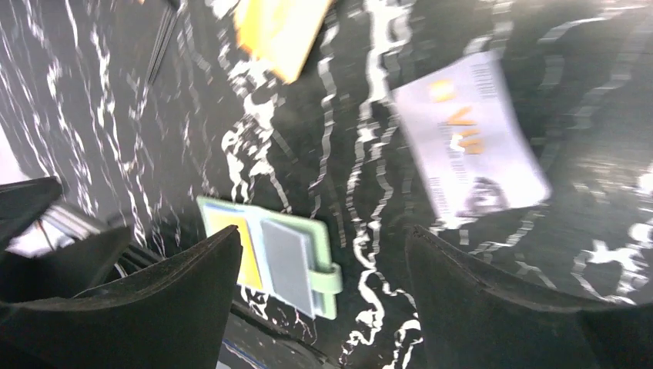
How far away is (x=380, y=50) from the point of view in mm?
199

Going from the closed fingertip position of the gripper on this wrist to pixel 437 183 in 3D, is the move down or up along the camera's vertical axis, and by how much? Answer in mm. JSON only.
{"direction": "up", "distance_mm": 22}

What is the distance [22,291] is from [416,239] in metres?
0.301

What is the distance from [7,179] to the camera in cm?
62.8

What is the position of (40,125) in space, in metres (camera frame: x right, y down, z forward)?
(-0.438, -0.095, 0.504)

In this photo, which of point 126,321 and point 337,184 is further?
point 337,184

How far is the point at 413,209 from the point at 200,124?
0.208 meters

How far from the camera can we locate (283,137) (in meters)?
0.264

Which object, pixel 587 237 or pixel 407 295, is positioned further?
pixel 407 295

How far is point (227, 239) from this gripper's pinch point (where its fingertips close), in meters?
0.042

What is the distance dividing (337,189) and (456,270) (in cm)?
16.7

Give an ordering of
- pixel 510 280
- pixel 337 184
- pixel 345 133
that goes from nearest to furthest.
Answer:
1. pixel 510 280
2. pixel 345 133
3. pixel 337 184

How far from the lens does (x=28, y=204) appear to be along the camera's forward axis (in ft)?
0.635

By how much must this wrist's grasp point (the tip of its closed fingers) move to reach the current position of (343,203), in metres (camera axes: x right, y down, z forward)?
(0.014, -0.007, 0.110)

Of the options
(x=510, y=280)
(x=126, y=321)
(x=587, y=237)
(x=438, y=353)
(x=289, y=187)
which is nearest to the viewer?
(x=126, y=321)

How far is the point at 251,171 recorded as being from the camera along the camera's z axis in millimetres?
299

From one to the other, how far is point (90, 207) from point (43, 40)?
0.816 feet

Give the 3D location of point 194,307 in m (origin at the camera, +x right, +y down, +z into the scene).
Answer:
(-0.039, 0.035, 0.096)

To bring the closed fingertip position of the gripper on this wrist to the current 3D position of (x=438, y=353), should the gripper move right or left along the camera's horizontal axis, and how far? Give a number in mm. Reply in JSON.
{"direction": "right", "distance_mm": 38}

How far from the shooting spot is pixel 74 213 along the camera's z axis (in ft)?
1.884

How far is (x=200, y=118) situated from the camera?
306mm

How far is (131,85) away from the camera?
0.343 meters

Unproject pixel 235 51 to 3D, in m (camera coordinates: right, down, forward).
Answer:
(-0.071, -0.105, 0.256)

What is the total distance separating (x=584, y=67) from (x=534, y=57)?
22 millimetres

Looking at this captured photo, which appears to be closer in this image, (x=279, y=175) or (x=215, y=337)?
(x=215, y=337)

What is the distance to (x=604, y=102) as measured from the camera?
15.5cm

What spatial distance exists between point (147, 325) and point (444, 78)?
0.566ft
